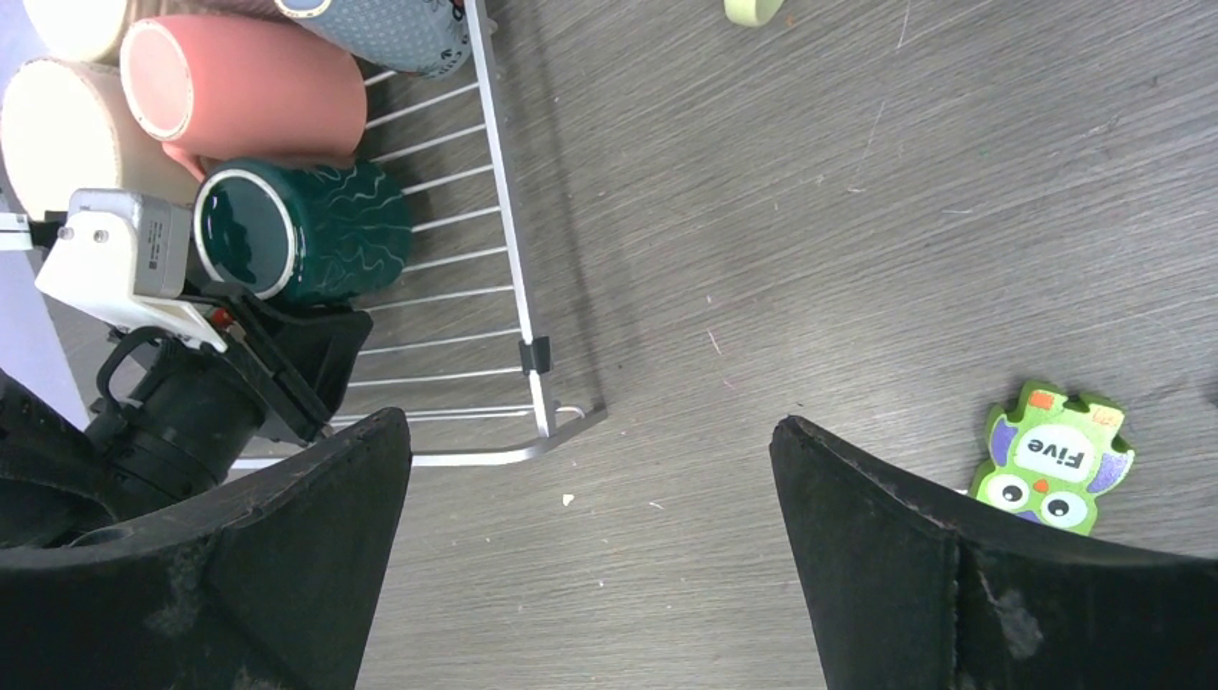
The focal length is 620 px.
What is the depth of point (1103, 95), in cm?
26.7
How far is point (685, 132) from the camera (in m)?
0.35
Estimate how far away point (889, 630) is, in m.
0.09
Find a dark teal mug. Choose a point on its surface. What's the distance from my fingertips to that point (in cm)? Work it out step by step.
Where the fingertips would meet: at (589, 428), depth ≈ 14.9 cm
Dark teal mug: at (302, 229), depth ≈ 33.0 cm
Forward = object depth − fingertip depth = 33.0 − 14.9 = 18.1 cm
Right of the fingertips ≈ -15.7 cm
Down from the fingertips ≈ -8.4 cm
Distance = √(forward² + right² + down²) = √(18.1² + (-15.7)² + (-8.4)²) = 25.4 cm
